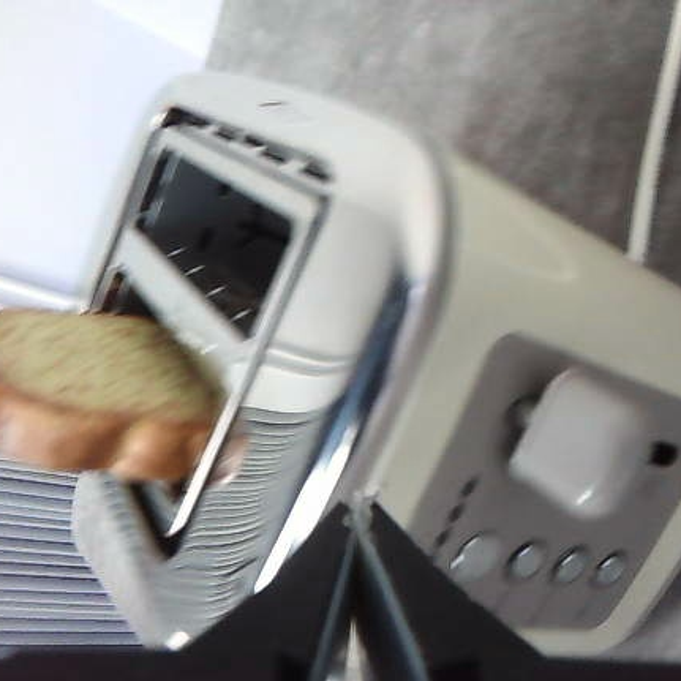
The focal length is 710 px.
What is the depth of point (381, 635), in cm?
10.0
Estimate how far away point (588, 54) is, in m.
0.365
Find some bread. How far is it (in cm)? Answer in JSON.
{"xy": [90, 389], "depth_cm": 22.1}
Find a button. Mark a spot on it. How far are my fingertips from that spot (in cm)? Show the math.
Where the fingertips would meet: at (369, 514), depth ≈ 13.4 cm
Button: at (579, 444), depth ≈ 16.2 cm
Ahead = object depth − fingertip depth = 16.2 − 13.4 = 2.8 cm
Right of the fingertips ≈ 4.8 cm
Down from the fingertips ≈ -1.1 cm
Total distance = √(ahead² + right² + down²) = √(2.8² + 4.8² + (-1.1)²) = 5.7 cm
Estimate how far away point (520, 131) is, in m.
0.391
